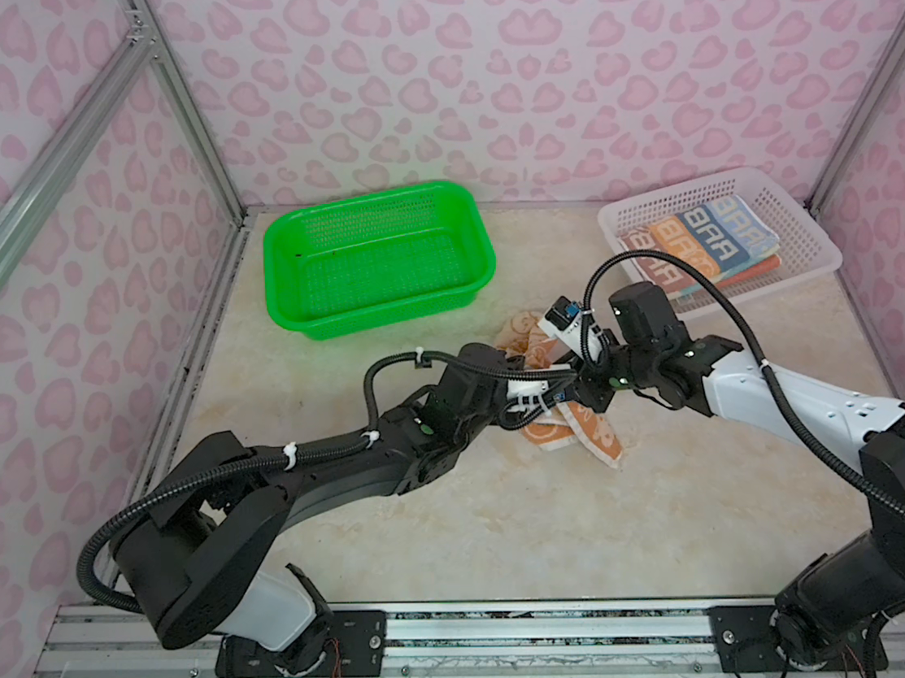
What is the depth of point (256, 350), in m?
1.030
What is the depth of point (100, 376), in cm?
86.9
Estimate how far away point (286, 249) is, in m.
1.093
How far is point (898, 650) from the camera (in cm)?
74.6
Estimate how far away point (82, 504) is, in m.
0.827
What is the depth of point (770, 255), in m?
1.090
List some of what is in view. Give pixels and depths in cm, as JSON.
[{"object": "green plastic basket", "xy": [332, 268], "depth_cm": 113.6}]
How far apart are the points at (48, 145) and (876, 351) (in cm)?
129.3
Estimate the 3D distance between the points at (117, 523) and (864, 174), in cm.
122.5
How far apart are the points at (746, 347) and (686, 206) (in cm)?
54.9
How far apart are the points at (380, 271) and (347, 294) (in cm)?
7.6
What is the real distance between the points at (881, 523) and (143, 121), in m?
1.081
